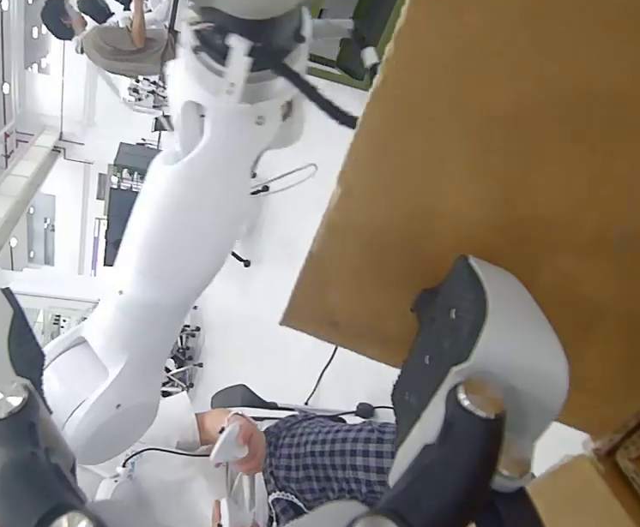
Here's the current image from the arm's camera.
Prompt: Given the point at x=79, y=193 and the point at x=238, y=139, return the one farther from the camera.
Options: the point at x=79, y=193 | the point at x=238, y=139
Response: the point at x=79, y=193

Prompt: Taking 0.2 meters as the threshold, is the point at x=91, y=368 beyond it from the camera?
Options: No | Yes
Response: Yes

Prompt: Tell me the distance from the viewpoint to the point at x=256, y=23.
Options: 0.404 meters | 0.195 meters
Response: 0.195 meters

Prompt: Quick one: the point at x=229, y=281 or the point at x=202, y=104, which is farther out from the camera?
Options: the point at x=202, y=104 | the point at x=229, y=281
Response: the point at x=229, y=281

Prompt: Estimate how far from the lens the point at x=314, y=129 is.
Options: 1.181 meters | 0.583 meters | 2.393 meters | 4.849 meters
Response: 2.393 meters

